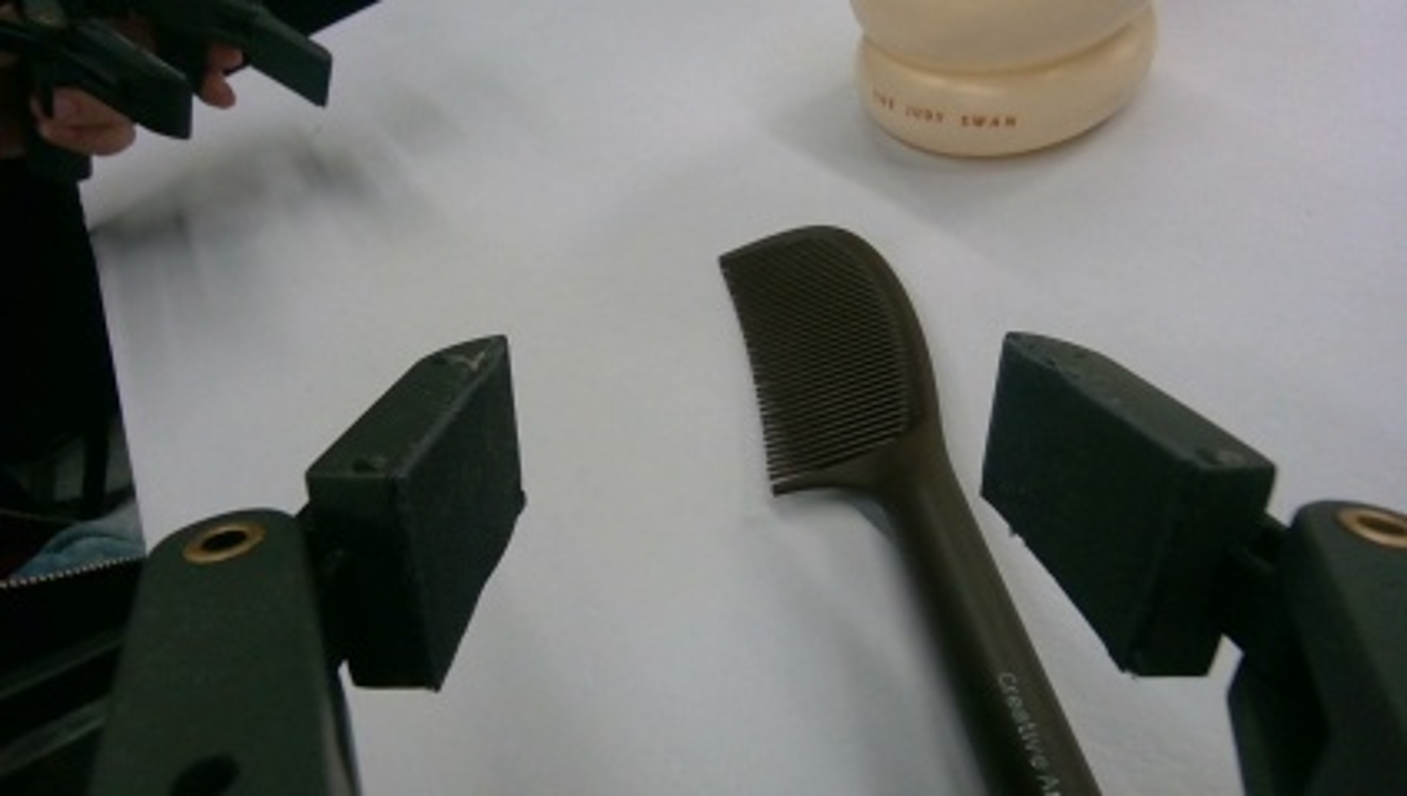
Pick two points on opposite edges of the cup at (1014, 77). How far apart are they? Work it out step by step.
Real size ≈ 9.5 cm
Opposite edges: (857, 77), (1143, 77)
Size in pixels = 1143 - 857 = 286 px
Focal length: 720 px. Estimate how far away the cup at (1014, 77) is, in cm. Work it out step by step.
Depth = focal length × real size / size in pixels = 720 × 9.5 / 286 = 23.9 cm
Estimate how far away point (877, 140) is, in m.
0.282
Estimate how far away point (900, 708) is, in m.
0.154
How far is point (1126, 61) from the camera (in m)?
0.235
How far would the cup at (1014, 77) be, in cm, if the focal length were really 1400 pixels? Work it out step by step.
Depth = focal length × real size / size in pixels = 1400 × 9.5 / 286 = 46.5 cm
